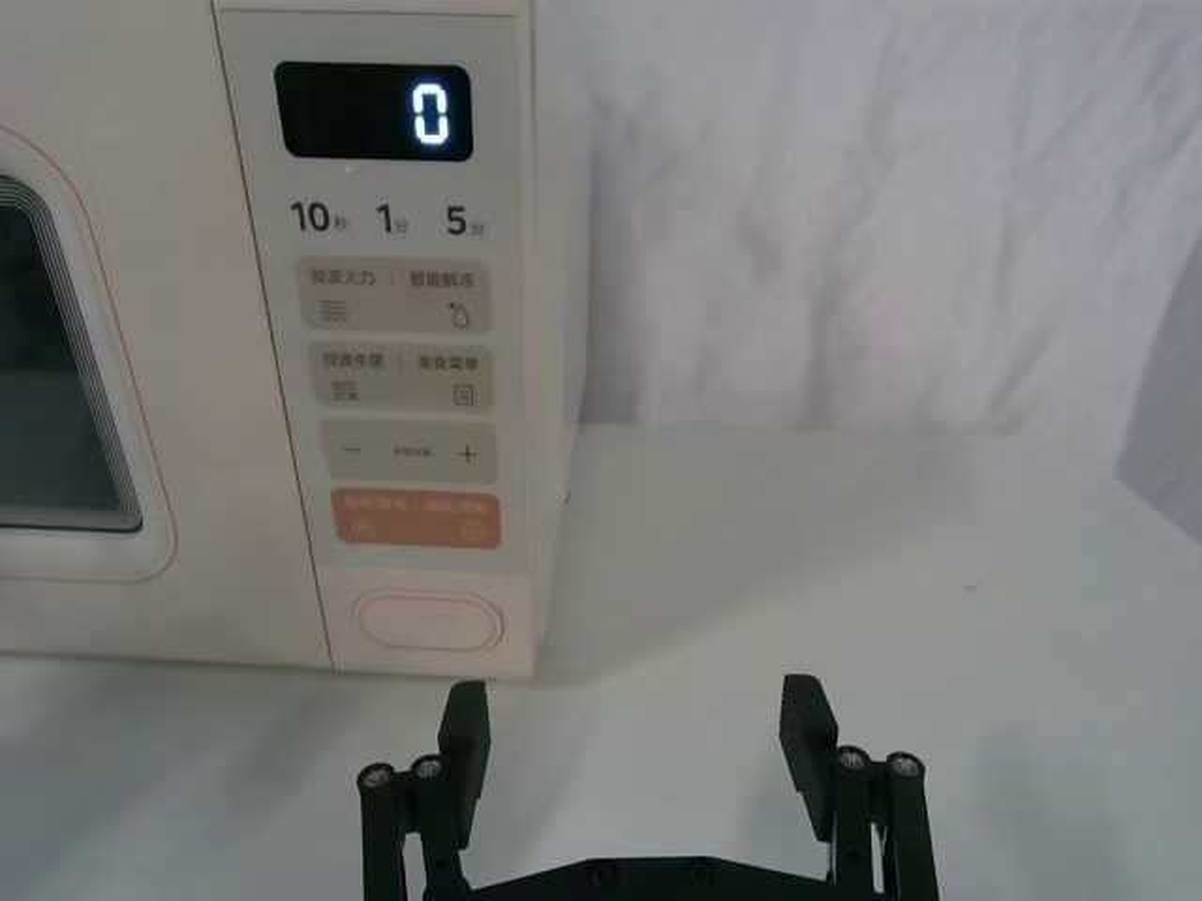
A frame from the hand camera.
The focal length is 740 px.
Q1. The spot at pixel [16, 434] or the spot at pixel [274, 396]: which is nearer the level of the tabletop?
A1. It's the spot at pixel [16, 434].

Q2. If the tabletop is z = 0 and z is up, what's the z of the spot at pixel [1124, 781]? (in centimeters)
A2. It's 0.0 cm up.

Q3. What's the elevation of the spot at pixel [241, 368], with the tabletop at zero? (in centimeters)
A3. It's 14.1 cm up.

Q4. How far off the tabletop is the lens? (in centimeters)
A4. It's 22.3 cm up.

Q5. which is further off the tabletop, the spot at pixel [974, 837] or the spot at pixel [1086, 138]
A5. The spot at pixel [1086, 138] is higher.

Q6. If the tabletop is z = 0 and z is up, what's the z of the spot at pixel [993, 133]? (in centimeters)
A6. It's 20.7 cm up.

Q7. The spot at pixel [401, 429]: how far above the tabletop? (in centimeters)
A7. Its height is 12.2 cm.

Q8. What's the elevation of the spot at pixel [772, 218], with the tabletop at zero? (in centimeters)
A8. It's 14.4 cm up.

